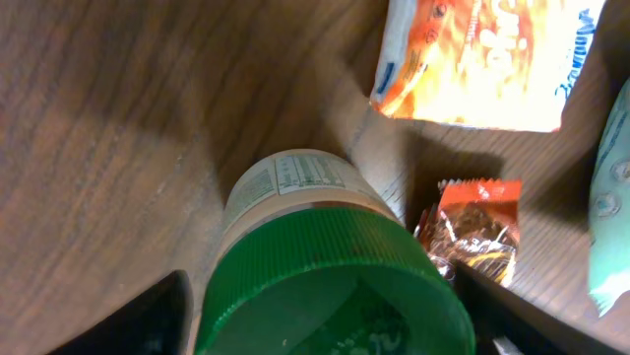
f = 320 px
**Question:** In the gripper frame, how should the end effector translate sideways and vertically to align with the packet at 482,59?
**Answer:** right 5.8 cm / up 6.2 cm

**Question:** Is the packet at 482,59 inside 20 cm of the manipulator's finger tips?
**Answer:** yes

